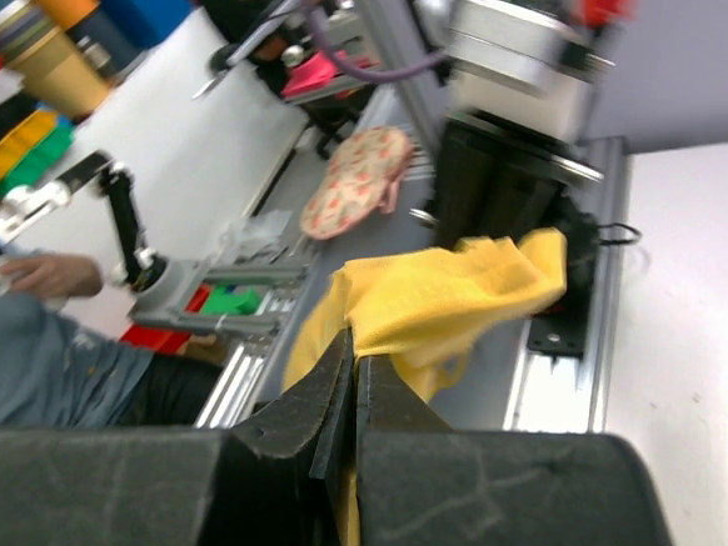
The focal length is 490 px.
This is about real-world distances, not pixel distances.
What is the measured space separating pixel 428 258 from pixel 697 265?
0.580m

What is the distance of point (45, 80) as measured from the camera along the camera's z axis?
1.905m

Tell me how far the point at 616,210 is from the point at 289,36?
1.052 metres

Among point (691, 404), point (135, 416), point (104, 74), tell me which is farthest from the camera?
point (104, 74)

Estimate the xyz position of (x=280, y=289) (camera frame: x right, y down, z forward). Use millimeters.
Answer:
(-155, 30, 925)

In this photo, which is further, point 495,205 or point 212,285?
point 212,285

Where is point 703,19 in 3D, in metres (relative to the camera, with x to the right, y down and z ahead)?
(0.421, -0.315, 0.594)

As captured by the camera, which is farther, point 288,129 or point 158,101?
point 288,129

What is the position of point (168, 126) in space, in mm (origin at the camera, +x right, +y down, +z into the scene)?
(-921, -689, 2340)

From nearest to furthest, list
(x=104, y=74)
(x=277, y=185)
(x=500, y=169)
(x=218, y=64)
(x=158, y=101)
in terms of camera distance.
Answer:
(x=500, y=169) < (x=218, y=64) < (x=104, y=74) < (x=158, y=101) < (x=277, y=185)

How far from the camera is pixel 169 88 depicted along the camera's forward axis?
234.0 centimetres

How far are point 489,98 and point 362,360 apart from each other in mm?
166

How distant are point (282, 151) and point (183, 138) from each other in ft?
2.247

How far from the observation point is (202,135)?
250.3 centimetres

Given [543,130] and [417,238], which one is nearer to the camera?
[543,130]

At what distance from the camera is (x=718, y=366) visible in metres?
0.495

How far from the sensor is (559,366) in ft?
1.890

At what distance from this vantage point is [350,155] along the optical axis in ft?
3.315

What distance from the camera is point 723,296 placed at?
536 mm

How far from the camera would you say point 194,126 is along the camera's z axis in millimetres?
2458

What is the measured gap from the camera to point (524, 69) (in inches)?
7.44

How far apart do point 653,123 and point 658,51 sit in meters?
0.114

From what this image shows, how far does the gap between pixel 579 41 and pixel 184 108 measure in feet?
8.259
